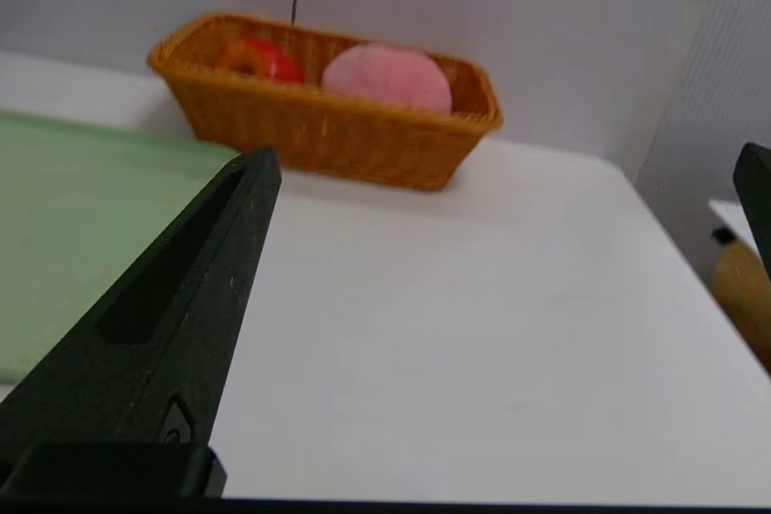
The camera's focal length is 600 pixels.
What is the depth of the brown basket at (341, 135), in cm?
46.3
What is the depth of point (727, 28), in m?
1.64
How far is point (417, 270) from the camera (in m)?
0.44
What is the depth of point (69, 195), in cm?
41.1
